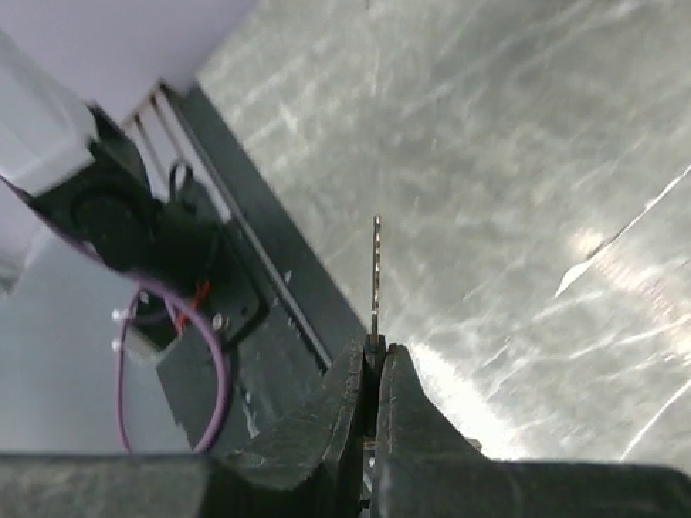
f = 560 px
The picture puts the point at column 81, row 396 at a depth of 530 mm.
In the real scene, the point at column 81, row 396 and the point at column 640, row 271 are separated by 486 mm, point to point.
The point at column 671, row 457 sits 233 mm from the camera.
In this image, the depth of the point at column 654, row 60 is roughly 318 mm.
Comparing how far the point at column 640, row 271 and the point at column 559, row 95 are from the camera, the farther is the point at column 559, row 95.
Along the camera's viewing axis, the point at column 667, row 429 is 239 mm out.
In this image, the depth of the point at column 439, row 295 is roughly 343 mm.
